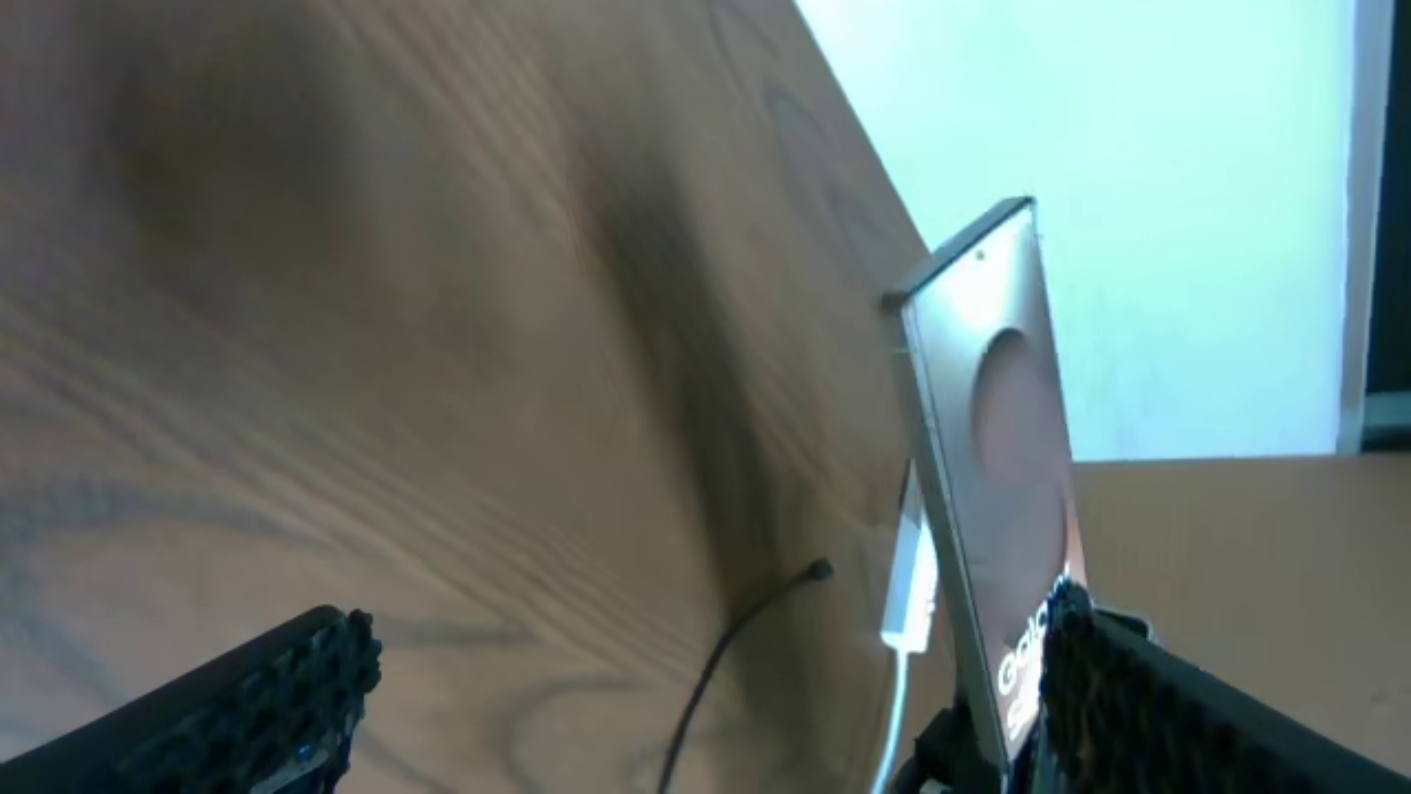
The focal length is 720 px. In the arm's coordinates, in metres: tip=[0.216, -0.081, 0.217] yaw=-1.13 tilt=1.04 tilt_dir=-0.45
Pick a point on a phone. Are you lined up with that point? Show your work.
Phone: at (997, 409)
Going straight down, the gripper lands at: (143, 542)
Offset right in the image ≈ 0.135 m
Offset up in the image ≈ 0.044 m
Image right, in the arm's axes = (cos(yaw), sin(yaw)) = (cos(-1.13), sin(-1.13)) = (0.427, -0.904)
Image up, in the arm's axes = (-sin(yaw), cos(yaw)) = (0.904, 0.427)
Move = offset right × image right + offset up × image up = 0.135 × (0.427, -0.904) + 0.044 × (0.904, 0.427) = (0.097, -0.103) m
New position = tip + move = (0.216, -0.081) + (0.097, -0.103) = (0.313, -0.184) m
Length of the move = √(0.097² + (-0.103)²) = 0.141 m
Lined up (within 0.02 m)? 0.141 ≥ 0.02, so no
